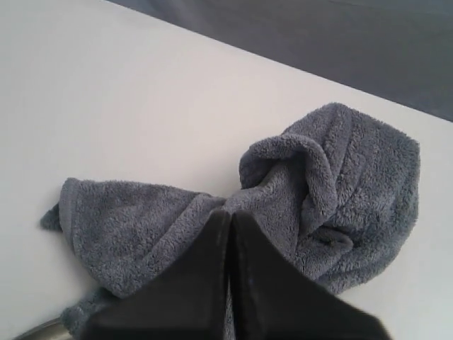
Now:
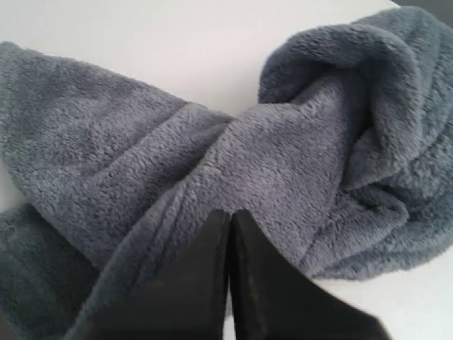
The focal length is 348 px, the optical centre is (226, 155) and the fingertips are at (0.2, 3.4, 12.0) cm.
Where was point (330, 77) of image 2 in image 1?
[280, 165]
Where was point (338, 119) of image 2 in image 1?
[288, 190]
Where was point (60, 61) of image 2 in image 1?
[107, 184]
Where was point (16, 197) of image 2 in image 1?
[91, 286]
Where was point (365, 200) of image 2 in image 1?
[322, 238]
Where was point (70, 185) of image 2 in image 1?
[128, 268]
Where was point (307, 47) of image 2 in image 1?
[260, 152]
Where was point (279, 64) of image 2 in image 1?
[247, 162]
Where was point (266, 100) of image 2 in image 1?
[246, 185]
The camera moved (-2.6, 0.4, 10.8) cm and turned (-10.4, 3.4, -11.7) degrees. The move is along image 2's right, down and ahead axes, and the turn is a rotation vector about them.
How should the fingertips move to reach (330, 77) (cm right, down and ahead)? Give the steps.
Same point in image 1: (280, 165)
Lens distortion: small
With the camera's turn undone = (280, 165) rotated by (10.4, -3.4, 11.7) degrees = (263, 111)
Disparity in x = 263 - 330 = -67 px
Pixels from centre = 263 - 226 = 37 px
Depth = (focal length * move right - pixels from centre * move ahead) / disparity = (348 * (-2.6) - 37 * 10.8) / (-67) = (-904.8 - 399.6) / (-67) = -1304.4 / (-67) = 19.5 cm
Right of the camera = (x - centre x) * depth / focal length = (330 - 226) * 19.5 / 348 = 5.8 cm
Down from the camera = (y - centre y) * depth / focal length = (77 - 155) * 19.5 / 348 = -4.4 cm
From the fingertips = (right, down, depth) - fingertips = (5.8, -4.4, 19.5) - (0.2, 3.4, 12.0) = (5.6, -7.8, 7.5) cm
If I closed now, would that point be between the fingertips? no
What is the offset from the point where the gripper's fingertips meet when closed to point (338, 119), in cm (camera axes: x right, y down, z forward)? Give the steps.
Same point in image 1: (288, 190)
Lens distortion: small
With the camera's turn undone = (288, 190) rotated by (10.4, -3.4, 11.7) degrees = (265, 137)
Disparity in x = 265 - 338 = -73 px
Pixels from centre = 265 - 226 = 39 px
Depth = (focal length * move right - pixels from centre * move ahead) / disparity = (348 * (-2.6) - 39 * 10.8) / (-73) = (-904.8 - 421.2) / (-73) = -1326 / (-73) = 18.2 cm
Right of the camera = (x - centre x) * depth / focal length = (338 - 226) * 18.2 / 348 = 5.9 cm
Down from the camera = (y - centre y) * depth / focal length = (119 - 155) * 18.2 / 348 = -1.9 cm
From the fingertips = (right, down, depth) - fingertips = (5.9, -1.9, 18.2) - (0.2, 3.4, 12.0) = (5.7, -5.3, 6.2) cm
If I closed now, would that point be between the fingertips? no
